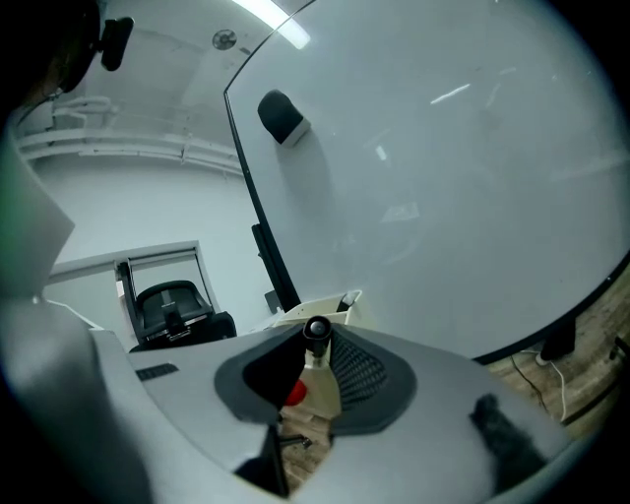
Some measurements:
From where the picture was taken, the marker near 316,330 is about 9.9cm away.
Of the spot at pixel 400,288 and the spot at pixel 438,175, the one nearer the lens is the spot at pixel 438,175.
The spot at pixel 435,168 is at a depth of 11.2cm.
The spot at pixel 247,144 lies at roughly 26.5cm from the camera.
